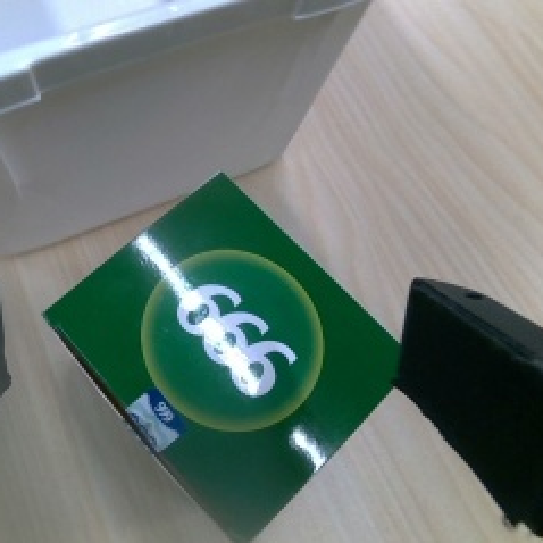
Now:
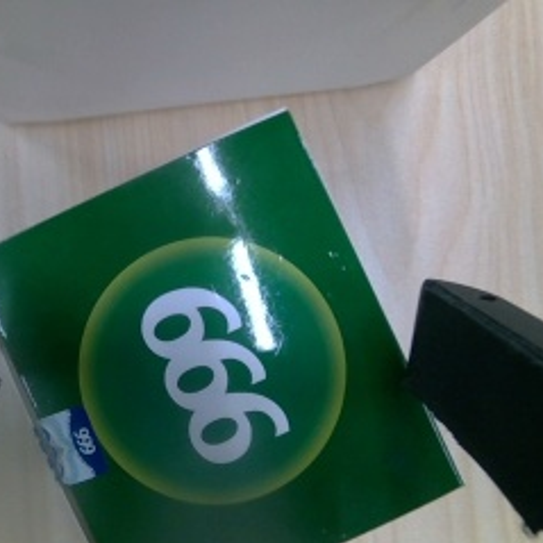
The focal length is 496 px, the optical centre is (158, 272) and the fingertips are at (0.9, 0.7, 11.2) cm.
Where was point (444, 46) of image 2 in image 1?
[296, 128]
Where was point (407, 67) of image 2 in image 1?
[278, 148]
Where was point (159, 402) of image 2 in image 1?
[207, 366]
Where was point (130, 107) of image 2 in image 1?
[101, 220]
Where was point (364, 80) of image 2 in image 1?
[253, 165]
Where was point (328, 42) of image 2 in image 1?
[227, 138]
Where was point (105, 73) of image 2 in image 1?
[90, 191]
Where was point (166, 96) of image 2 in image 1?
[127, 204]
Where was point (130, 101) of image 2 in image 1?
[102, 213]
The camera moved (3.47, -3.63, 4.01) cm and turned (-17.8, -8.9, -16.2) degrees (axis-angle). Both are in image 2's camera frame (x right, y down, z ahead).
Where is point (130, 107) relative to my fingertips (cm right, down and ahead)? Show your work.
Same point in image 1: (101, 220)
Lens distortion: small
Corrected for the turn = (101, 220) rotated by (17.8, 8.9, 16.2) degrees = (218, 51)
Disparity in x = 218 - 130 = 88 px
Pixels from centre = 218 - 158 = 60 px
Depth = (focal length * move right - pixels from centre * move ahead) / disparity = (496 * 3.47 - 60 * 4.01) / 88 = (1721.12 - 240.6) / 88 = 1480.52 / 88 = 16.8 cm
Right of the camera = (x - centre x) * depth / focal length = (130 - 158) * 16.8 / 496 = -0.9 cm
Down from the camera = (y - centre y) * depth / focal length = (107 - 272) * 16.8 / 496 = -5.6 cm
From the fingertips = (right, down, depth) - fingertips = (-0.9, -5.6, 16.8) - (0.9, 0.7, 11.2) = (-1.8, -6.3, 5.6) cm
Is that point where the fingertips would close? no
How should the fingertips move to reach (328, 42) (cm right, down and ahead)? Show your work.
Same point in image 1: (227, 138)
Lens distortion: small
Corrected for the turn = (227, 138) rotated by (17.8, 8.9, 16.2) degrees = (390, -14)
Disparity in x = 390 - 328 = 62 px
Pixels from centre = 390 - 158 = 232 px
Depth = (focal length * move right - pixels from centre * move ahead) / disparity = (496 * 3.47 - 232 * 4.01) / 62 = (1721.12 - 930.32) / 62 = 790.8 / 62 = 12.8 cm
Right of the camera = (x - centre x) * depth / focal length = (328 - 158) * 12.8 / 496 = 4.4 cm
Down from the camera = (y - centre y) * depth / focal length = (42 - 272) * 12.8 / 496 = -5.9 cm
From the fingertips = (right, down, depth) - fingertips = (4.4, -5.9, 12.8) - (0.9, 0.7, 11.2) = (3.5, -6.6, 1.6) cm
Is that point where the fingertips would close? no
